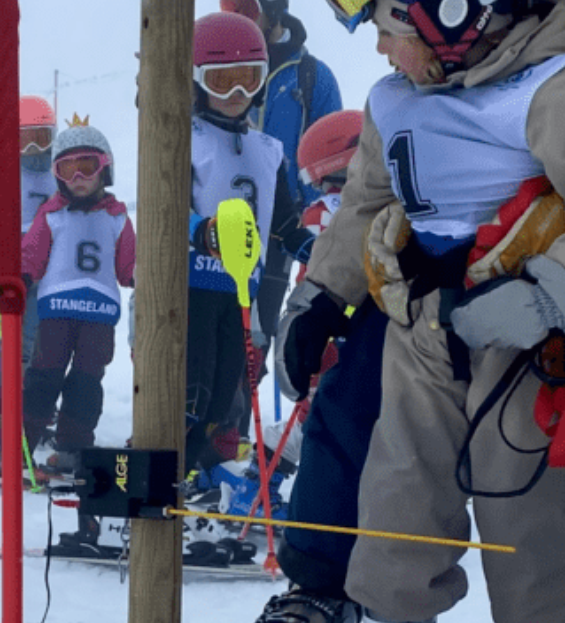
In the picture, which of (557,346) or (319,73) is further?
(319,73)

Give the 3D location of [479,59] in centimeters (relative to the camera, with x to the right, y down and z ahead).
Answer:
(35, -45, 240)

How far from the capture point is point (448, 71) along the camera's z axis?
7.94 ft

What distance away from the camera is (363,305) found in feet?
8.85

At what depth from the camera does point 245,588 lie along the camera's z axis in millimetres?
4551

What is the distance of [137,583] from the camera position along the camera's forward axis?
2740mm

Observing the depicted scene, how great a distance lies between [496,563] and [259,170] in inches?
149

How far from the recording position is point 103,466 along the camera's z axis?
8.94 ft

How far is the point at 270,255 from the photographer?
671 cm

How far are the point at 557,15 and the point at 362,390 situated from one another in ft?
2.64

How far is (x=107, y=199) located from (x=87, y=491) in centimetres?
510

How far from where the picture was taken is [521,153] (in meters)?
2.32

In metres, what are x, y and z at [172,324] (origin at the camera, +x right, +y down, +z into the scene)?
(-0.23, 0.03, 2.77)

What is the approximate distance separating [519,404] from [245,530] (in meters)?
3.30

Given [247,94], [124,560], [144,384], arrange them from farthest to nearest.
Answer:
1. [247,94]
2. [124,560]
3. [144,384]

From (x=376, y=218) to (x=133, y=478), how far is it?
2.34ft

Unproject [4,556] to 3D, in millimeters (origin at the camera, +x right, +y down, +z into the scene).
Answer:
(-604, 532, 2894)

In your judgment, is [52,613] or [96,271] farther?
[96,271]

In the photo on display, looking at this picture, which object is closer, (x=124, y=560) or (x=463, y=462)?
(x=463, y=462)

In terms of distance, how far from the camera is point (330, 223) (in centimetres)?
274

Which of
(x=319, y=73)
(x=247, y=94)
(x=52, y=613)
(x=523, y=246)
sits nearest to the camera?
(x=523, y=246)

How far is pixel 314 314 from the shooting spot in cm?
269

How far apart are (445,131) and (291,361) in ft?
1.91
